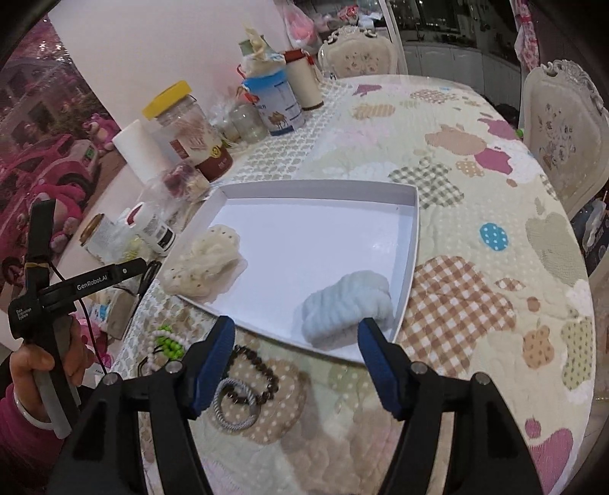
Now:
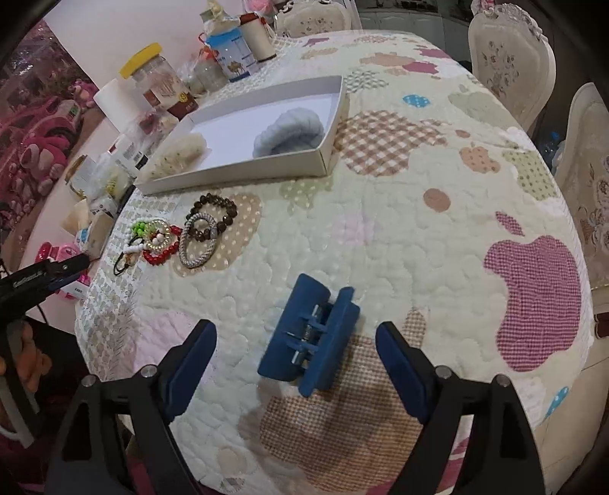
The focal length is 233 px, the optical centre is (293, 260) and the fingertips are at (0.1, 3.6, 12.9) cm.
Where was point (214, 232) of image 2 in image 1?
[252, 404]
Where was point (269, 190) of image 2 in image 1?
[317, 369]
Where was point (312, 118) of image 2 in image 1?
[383, 302]
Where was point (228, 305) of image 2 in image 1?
[267, 478]
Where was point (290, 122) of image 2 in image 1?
[353, 311]
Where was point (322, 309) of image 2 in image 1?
out of view
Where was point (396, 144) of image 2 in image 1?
[465, 327]
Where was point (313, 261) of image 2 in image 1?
[350, 469]
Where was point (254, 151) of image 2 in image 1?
[306, 332]
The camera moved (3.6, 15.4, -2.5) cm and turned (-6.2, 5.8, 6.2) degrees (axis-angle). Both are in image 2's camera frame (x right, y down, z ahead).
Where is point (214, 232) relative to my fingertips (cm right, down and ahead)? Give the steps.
In image 1: (252, 404)
Lens distortion: too large to triangulate
Estimated depth: about 22.4 cm
Right of the camera: about -8.0 cm
Down from the camera: about -2.8 cm
From the fingertips = (right, down, depth) - fingertips = (-8.0, -2.8, 22.4) - (0.1, 3.6, 12.9) = (-8.1, -6.4, 9.5) cm
Between the fingers? no
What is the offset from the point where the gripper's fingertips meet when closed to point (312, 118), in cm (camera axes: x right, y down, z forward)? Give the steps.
In image 1: (383, 302)
Lens distortion: too large to triangulate
Estimated depth: about 20.9 cm
Right of the camera: about 2.0 cm
Down from the camera: about -14.7 cm
From the fingertips = (right, down, depth) - fingertips = (2.0, -14.7, 20.9) - (0.1, 3.6, 12.9) = (1.9, -18.3, 8.0) cm
Between the fingers? no
